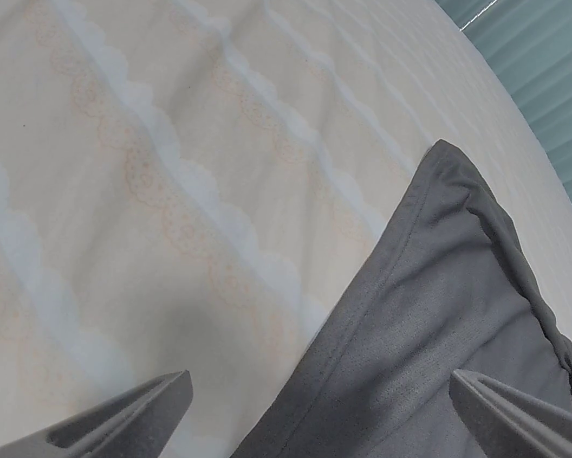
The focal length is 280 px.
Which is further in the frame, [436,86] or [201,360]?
[436,86]

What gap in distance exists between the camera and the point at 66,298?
0.088 m

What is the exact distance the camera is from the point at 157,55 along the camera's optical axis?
0.461 feet

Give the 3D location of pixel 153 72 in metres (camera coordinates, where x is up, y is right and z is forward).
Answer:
(0.084, -0.073, 0.136)

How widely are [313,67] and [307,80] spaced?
0.021 meters

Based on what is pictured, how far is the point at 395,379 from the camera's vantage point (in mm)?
133

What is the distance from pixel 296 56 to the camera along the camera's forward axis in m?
0.201

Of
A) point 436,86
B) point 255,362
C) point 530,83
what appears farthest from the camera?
point 530,83

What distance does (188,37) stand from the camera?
0.155 meters

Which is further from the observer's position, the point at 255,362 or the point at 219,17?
the point at 219,17

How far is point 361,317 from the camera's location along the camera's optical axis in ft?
0.459

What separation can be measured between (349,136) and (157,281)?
0.155m

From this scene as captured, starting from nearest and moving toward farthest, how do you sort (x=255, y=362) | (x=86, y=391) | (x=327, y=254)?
(x=86, y=391), (x=255, y=362), (x=327, y=254)

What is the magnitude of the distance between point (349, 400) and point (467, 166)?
244 millimetres

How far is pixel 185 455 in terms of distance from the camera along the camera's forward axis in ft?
0.284

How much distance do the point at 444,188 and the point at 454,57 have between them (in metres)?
0.517

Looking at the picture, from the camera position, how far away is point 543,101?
97.1cm

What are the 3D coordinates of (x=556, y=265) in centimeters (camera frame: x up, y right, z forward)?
(-6.4, 50.2, 38.2)

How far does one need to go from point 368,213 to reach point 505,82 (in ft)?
4.983

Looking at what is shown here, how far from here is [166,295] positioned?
107 millimetres

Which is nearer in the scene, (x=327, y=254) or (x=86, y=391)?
(x=86, y=391)

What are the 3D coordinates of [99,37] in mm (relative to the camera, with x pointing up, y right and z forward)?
(108, -108, 127)

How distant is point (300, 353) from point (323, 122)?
0.146 meters
